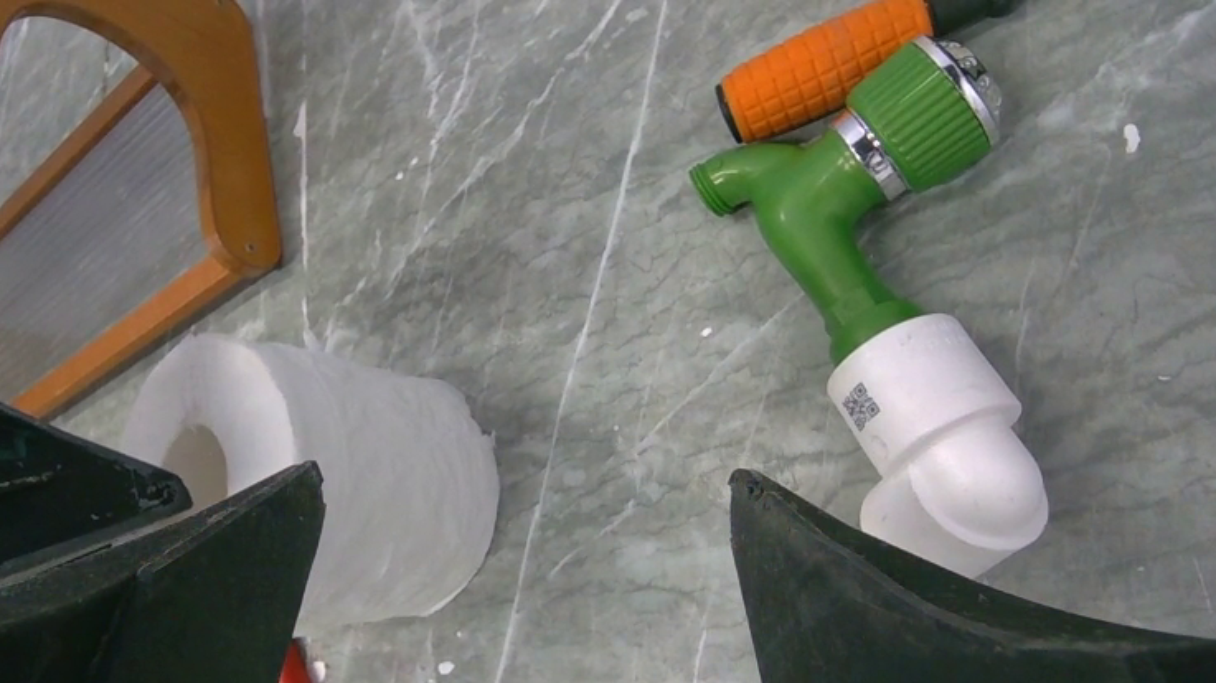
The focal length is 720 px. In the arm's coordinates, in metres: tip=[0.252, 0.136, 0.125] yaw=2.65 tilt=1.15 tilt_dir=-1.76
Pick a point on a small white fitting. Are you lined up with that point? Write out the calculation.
Small white fitting: pixel (954, 507)
Going straight down, the gripper lands at: (722, 499)
Offset right in the picture ~ 0.073 m
Offset up in the picture ~ -0.004 m
Picture right, in the arm's axes = (cos(yaw), sin(yaw)) = (cos(2.65), sin(2.65)) = (-0.882, 0.472)
Picture up, in the arm's axes = (-sin(yaw), cos(yaw)) = (-0.472, -0.882)
Move = offset right * picture right + offset up * picture up = 0.073 * (-0.882, 0.472) + (-0.004) * (-0.472, -0.882) = (-0.062, 0.038) m
Goal = tip + move = (0.252, 0.136) + (-0.062, 0.038) = (0.190, 0.174) m
Distance to move = sqrt((-0.062)**2 + 0.038**2) = 0.073 m
Lined up (within 0.02 m)? 0.073 >= 0.02, so no
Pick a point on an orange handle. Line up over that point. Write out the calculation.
Orange handle: pixel (784, 86)
Going straight down, the gripper lands at: (722, 499)
Offset right in the picture ~ 0.036 m
Offset up in the picture ~ 0.128 m
Picture right, in the arm's axes = (cos(yaw), sin(yaw)) = (cos(2.65), sin(2.65)) = (-0.882, 0.472)
Picture up, in the arm's axes = (-sin(yaw), cos(yaw)) = (-0.472, -0.882)
Move = offset right * picture right + offset up * picture up = 0.036 * (-0.882, 0.472) + 0.128 * (-0.472, -0.882) = (-0.092, -0.096) m
Goal = tip + move = (0.252, 0.136) + (-0.092, -0.096) = (0.160, 0.040) m
Distance to move = sqrt((-0.092)**2 + (-0.096)**2) = 0.133 m
Lined up before moving (within 0.02 m)? 0.133 >= 0.02, so no
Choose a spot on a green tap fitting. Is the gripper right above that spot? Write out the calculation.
Green tap fitting: pixel (911, 132)
Going straight down, the gripper lands at: (722, 499)
Offset right in the picture ~ 0.072 m
Offset up in the picture ~ 0.097 m
Picture right, in the arm's axes = (cos(yaw), sin(yaw)) = (cos(2.65), sin(2.65)) = (-0.882, 0.472)
Picture up, in the arm's axes = (-sin(yaw), cos(yaw)) = (-0.472, -0.882)
Move = offset right * picture right + offset up * picture up = 0.072 * (-0.882, 0.472) + 0.097 * (-0.472, -0.882) = (-0.109, -0.052) m
Goal = tip + move = (0.252, 0.136) + (-0.109, -0.052) = (0.143, 0.084) m
Distance to move = sqrt((-0.109)**2 + (-0.052)**2) = 0.121 m
Lined up (within 0.02 m)? 0.121 >= 0.02, so no
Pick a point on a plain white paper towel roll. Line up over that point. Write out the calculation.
Plain white paper towel roll: pixel (249, 408)
Going straight down, the gripper lands at: (722, 499)
Offset right in the picture ~ -0.111 m
Offset up in the picture ~ 0.027 m
Picture right, in the arm's axes = (cos(yaw), sin(yaw)) = (cos(2.65), sin(2.65)) = (-0.882, 0.472)
Picture up, in the arm's axes = (-sin(yaw), cos(yaw)) = (-0.472, -0.882)
Move = offset right * picture right + offset up * picture up = -0.111 * (-0.882, 0.472) + 0.027 * (-0.472, -0.882) = (0.085, -0.076) m
Goal = tip + move = (0.252, 0.136) + (0.085, -0.076) = (0.337, 0.060) m
Distance to move = sqrt(0.085**2 + (-0.076)**2) = 0.114 m
Lined up before moving (within 0.02 m)? 0.114 >= 0.02, so no
